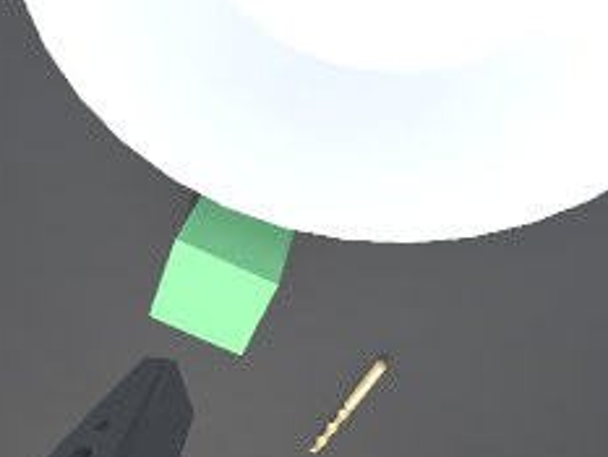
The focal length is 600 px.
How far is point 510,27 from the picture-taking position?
128mm

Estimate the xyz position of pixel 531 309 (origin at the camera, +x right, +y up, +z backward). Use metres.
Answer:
(0.070, -0.024, -0.173)

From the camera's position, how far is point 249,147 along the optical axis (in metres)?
0.143

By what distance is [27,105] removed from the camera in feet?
0.530

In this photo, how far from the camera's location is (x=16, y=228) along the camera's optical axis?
18.6 centimetres

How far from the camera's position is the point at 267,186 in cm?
14.4

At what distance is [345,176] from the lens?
14.3 cm

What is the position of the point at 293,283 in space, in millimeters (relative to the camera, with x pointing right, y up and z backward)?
(-3, -17, -181)

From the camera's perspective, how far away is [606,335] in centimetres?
17.4

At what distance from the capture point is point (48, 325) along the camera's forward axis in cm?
20.7
